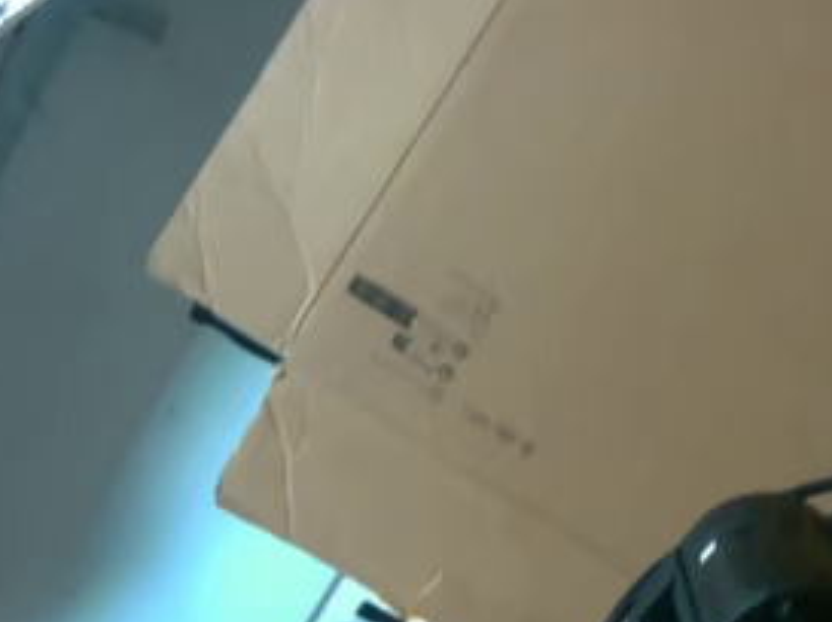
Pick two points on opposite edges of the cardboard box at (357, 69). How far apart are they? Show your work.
Physical size ≈ 14.3 cm
Edge pixels: (291, 28), (428, 114)
Size in the image = sqrt((428 - 291)^2 + (114 - 28)^2) = 162 px
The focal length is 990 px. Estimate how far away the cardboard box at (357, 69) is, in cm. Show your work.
Depth = focal length * physical size / size in the image = 990 * 14.3 / 162 = 87.4 cm
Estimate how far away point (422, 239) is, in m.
0.881
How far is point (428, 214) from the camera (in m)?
0.878
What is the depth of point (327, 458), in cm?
90.3
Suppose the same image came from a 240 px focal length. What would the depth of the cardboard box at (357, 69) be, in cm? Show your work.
Depth = focal length * physical size / size in the image = 240 * 14.3 / 162 = 21.2 cm
